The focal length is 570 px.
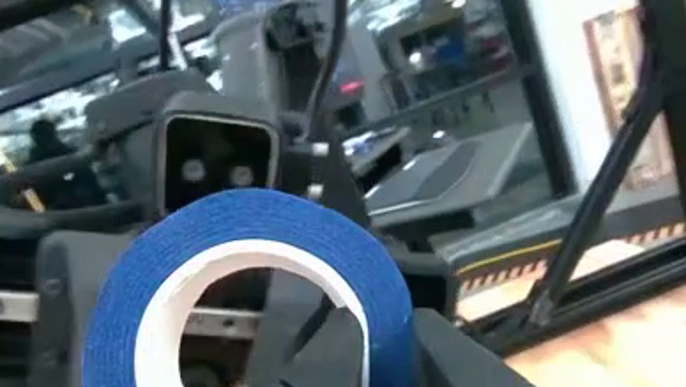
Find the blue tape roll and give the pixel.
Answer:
(230, 336)

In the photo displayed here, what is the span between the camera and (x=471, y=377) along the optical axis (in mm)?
75

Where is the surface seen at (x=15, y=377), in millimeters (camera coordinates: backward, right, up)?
(-199, -119, -67)

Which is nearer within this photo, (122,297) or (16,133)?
(122,297)

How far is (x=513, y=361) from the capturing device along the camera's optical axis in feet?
1.99

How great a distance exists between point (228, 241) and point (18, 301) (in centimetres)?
13.9

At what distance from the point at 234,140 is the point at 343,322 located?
0.457 ft

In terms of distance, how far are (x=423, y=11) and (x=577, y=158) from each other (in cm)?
132.1

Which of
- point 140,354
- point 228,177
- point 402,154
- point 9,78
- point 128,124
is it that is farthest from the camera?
point 9,78

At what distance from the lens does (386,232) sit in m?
1.09

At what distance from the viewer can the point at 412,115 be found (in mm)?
3612

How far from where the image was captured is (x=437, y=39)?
3591 millimetres

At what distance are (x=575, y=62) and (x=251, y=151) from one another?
11.766 ft

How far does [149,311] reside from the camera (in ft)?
0.33

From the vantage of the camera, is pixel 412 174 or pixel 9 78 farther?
pixel 9 78

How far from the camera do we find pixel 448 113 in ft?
11.91

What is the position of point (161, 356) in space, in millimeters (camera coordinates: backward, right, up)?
(-101, -33, -30)

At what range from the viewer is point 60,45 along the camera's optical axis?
323.2 centimetres
